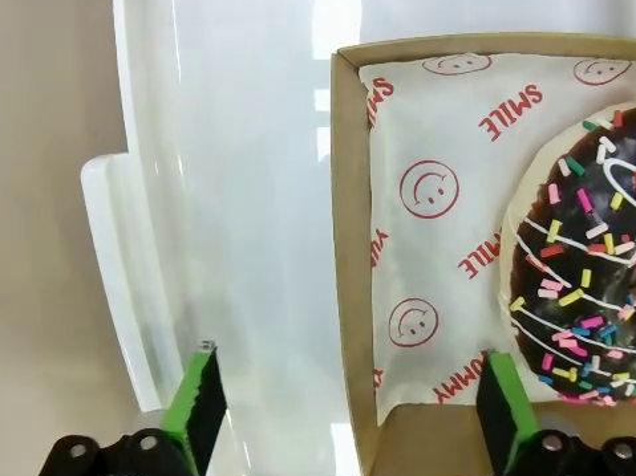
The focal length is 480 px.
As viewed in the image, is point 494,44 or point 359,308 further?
point 359,308

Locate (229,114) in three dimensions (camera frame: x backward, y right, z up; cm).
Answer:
(-13.9, -2.7, 3.7)

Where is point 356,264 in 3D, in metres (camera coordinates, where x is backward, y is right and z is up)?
(-0.141, 0.011, -0.008)

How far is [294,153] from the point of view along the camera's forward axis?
0.14m

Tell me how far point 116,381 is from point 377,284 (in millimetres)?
122

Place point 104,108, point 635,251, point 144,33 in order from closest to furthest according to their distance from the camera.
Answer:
point 635,251, point 144,33, point 104,108

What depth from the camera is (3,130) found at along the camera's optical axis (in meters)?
0.16

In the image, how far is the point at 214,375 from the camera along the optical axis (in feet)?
0.46

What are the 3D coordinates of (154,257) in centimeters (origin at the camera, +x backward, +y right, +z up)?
(-14.5, -5.1, -0.6)

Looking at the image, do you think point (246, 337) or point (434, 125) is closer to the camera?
point (434, 125)

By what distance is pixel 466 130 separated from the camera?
0.14 m

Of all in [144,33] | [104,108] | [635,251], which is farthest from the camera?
[104,108]

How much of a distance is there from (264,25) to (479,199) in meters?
0.08

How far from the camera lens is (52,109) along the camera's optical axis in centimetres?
15.3

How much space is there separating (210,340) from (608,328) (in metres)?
0.13

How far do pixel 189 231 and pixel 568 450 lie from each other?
0.12 metres

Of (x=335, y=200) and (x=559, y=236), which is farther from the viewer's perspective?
(x=335, y=200)

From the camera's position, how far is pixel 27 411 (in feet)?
0.68

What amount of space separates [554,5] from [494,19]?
0.02 meters

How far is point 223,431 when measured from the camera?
0.17 metres

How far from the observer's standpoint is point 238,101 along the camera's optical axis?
13.8 centimetres

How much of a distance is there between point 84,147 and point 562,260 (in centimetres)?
15.7

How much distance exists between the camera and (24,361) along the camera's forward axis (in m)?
0.19
